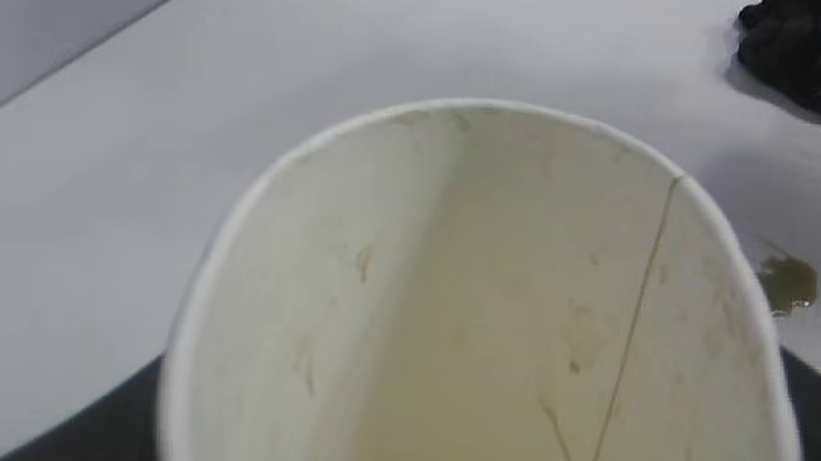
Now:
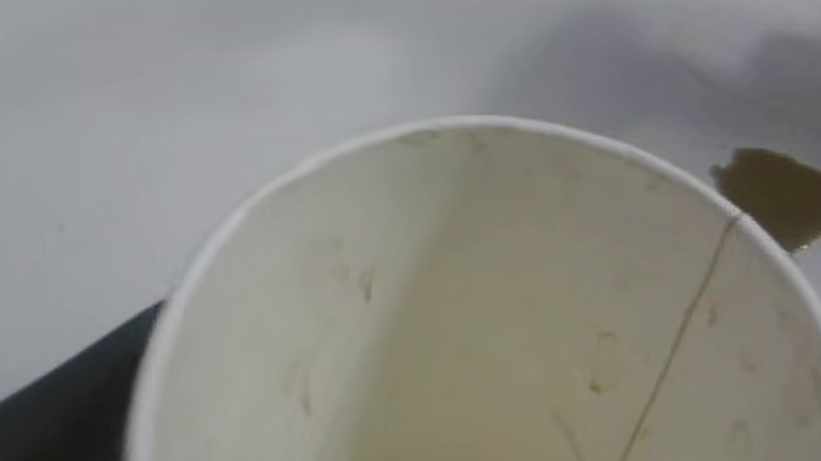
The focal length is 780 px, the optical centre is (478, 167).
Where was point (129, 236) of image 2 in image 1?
[146, 343]
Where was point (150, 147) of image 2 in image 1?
[165, 261]
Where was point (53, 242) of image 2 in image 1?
[81, 350]
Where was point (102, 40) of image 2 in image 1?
[125, 164]
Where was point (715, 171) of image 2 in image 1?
hidden
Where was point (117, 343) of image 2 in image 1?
on the gripper
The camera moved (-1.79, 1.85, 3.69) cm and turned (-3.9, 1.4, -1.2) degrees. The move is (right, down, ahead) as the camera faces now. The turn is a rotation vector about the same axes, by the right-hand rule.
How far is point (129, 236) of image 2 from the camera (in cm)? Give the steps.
Match in image 1: (146, 343)
Lens distortion: small
Corrected for the turn = (146, 343) rotated by (3.9, -1.4, 1.2) degrees = (125, 282)
Shift in y = 282 − 236 = 46 px
Pixels from centre = 282 − 167 = 115 px
Depth = (focal length × move down − pixels from centre × move ahead) ÷ shift = (780 × 1.85 − 115 × 3.69) ÷ 46 = (1443 − 424.35) ÷ 46 = 1018.65 ÷ 46 = 22.1 cm
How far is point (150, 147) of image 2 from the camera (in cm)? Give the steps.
Match in image 1: (165, 261)
Lens distortion: small
Corrected for the turn = (165, 261) rotated by (3.9, -1.4, 1.2) degrees = (143, 201)
Shift in y = 201 − 147 = 54 px
Pixels from centre = 201 − 167 = 34 px
Depth = (focal length × move down − pixels from centre × move ahead) ÷ shift = (780 × 1.85 − 34 × 3.69) ÷ 54 = (1443 − 125.46) ÷ 54 = 1317.54 ÷ 54 = 24.4 cm
